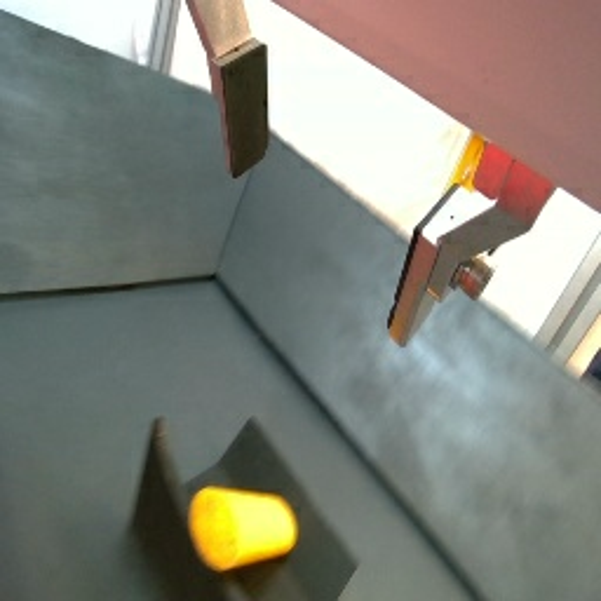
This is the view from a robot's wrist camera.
The surface at <501, 552> — depth? Report lengths in millimetres. Just the number.
336
The surface at <501, 552> to the surface at <273, 282>, how far? Report lengths in millimetres. Just the number.
331
Of the two, the surface at <348, 104> and the peg located at <245, 527>, which one is farther back?
surface at <348, 104>
How far apart, point to point, are the surface at <501, 118> and the peg located at <245, 527>? Report lengths in millimetres. Just the number.
183
Farther one, the surface at <501, 118> or the surface at <273, 282>?
surface at <273, 282>
closer one? the surface at <48, 34> / the surface at <212, 477>
surface at <212, 477>
what depth is the surface at <480, 550> at
Report lengths in millimetres. Just the number.
340
